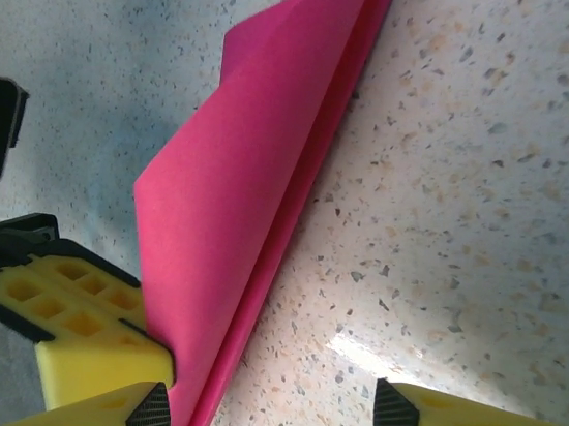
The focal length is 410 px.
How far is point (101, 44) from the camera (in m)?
0.243
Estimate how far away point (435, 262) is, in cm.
10.8
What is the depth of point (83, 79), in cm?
26.4
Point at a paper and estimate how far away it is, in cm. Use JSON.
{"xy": [221, 193], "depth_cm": 10.9}
